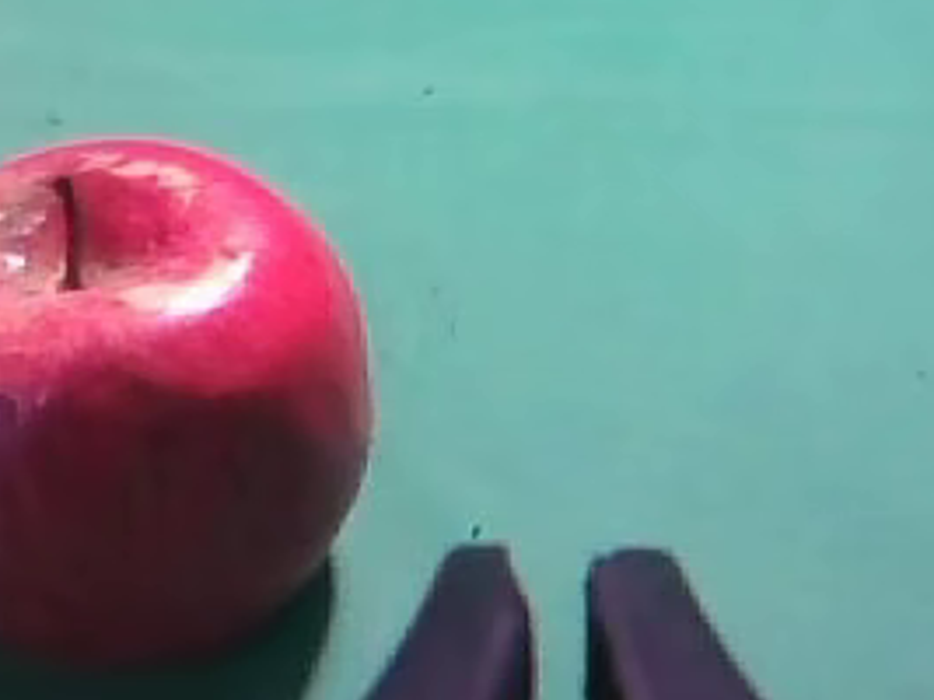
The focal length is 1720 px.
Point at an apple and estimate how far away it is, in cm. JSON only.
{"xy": [103, 390], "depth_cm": 22.7}
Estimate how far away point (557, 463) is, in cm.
30.4
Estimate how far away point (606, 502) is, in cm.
29.6
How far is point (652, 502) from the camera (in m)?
0.297
